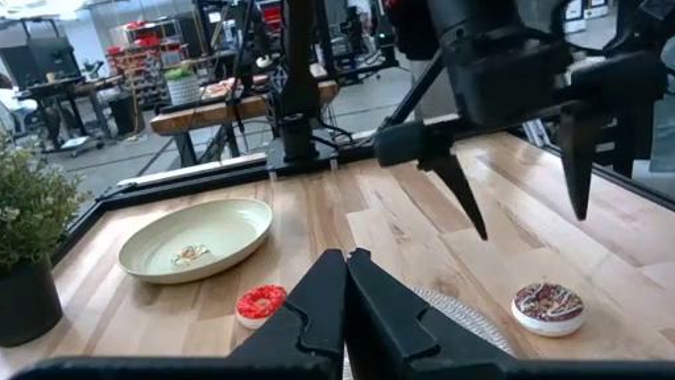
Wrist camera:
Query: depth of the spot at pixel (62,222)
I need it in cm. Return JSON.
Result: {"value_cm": 40.6}
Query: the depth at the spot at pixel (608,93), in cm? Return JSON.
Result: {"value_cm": 29.5}
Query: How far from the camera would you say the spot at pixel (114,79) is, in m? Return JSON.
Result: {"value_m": 3.911}
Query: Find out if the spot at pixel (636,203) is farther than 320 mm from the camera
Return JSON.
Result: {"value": true}
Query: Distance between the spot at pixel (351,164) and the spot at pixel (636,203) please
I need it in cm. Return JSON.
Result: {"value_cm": 43.3}
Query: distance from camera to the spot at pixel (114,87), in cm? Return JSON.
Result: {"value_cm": 399.1}
